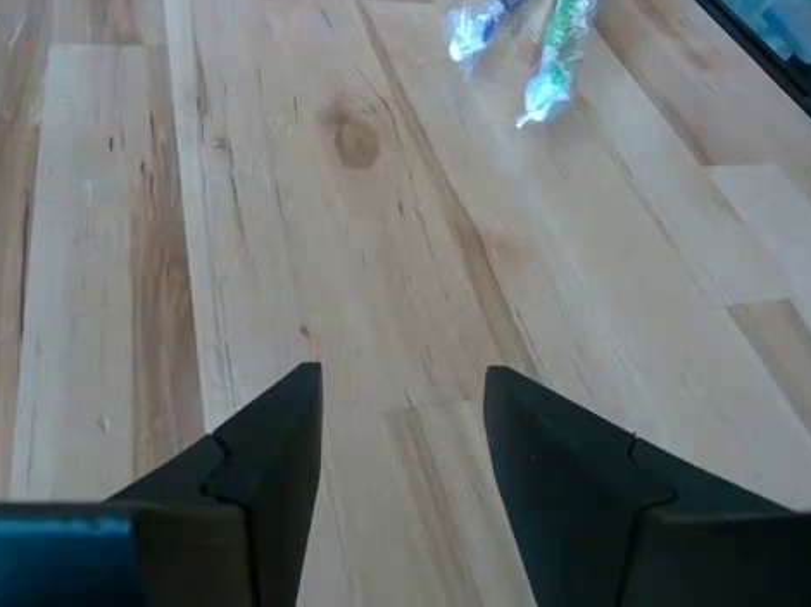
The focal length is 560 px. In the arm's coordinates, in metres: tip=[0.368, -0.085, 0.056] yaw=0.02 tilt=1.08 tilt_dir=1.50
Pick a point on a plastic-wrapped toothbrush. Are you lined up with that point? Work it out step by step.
Plastic-wrapped toothbrush: pixel (549, 90)
Spot straight below the gripper: (363, 487)
Gap right in the picture: about 0.071 m
Gap up in the picture: about 0.154 m
Picture right, in the arm's axes = (cos(yaw), sin(yaw)) = (cos(0.02), sin(0.02)) = (1.000, 0.020)
Picture up, in the arm's axes = (-sin(yaw), cos(yaw)) = (-0.020, 1.000)
Move = gap right * picture right + gap up * picture up = 0.071 * (1.000, 0.020) + 0.154 * (-0.020, 1.000) = (0.068, 0.155) m
Goal = tip + move = (0.368, -0.085) + (0.068, 0.155) = (0.436, 0.070) m
Length of the move = sqrt(0.068^2 + 0.155^2) = 0.169 m
Lined up (within 0.02 m)? 0.169 >= 0.02, so no
